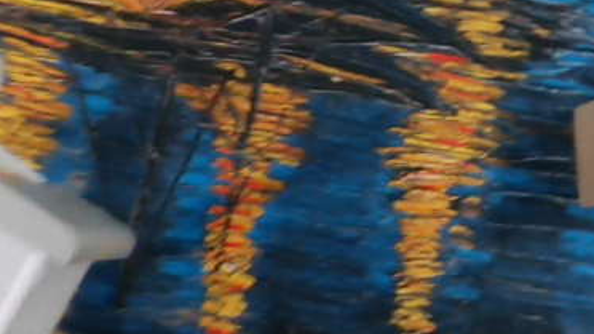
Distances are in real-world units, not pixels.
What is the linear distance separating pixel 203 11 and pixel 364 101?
0.112 m

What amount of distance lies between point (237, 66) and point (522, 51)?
0.174 meters

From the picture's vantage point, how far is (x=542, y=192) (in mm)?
432

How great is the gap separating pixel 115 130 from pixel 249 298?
129mm

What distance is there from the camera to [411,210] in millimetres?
432

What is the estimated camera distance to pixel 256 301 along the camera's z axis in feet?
1.408

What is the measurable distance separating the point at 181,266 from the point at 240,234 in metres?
0.040

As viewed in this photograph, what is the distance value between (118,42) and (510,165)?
249 mm

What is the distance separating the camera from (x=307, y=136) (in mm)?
434

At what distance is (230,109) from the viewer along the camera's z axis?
440 mm

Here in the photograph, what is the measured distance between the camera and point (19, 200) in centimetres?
24.8

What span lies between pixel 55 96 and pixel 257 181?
133mm

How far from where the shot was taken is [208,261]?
1.416ft

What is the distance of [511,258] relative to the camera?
428 millimetres

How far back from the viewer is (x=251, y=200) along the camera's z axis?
17.01 inches

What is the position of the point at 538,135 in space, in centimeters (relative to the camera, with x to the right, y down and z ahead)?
(14.6, -1.9, 43.5)

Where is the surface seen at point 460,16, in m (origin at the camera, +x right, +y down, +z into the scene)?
(0.100, -0.091, 0.440)

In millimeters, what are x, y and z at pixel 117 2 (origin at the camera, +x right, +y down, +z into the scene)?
(-109, -100, 445)
